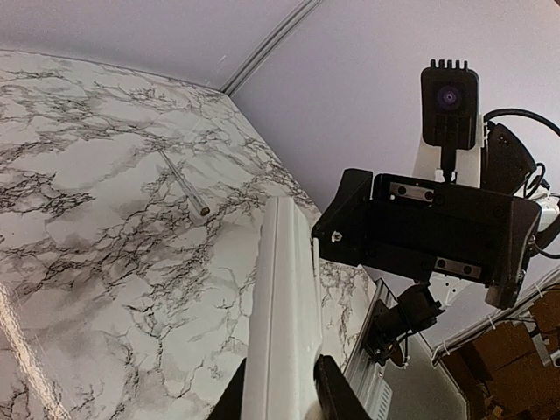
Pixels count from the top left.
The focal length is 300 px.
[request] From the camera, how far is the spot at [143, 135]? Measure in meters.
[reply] 0.427
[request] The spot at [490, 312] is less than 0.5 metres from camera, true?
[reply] no
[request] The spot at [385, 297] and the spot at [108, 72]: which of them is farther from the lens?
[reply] spot at [385, 297]
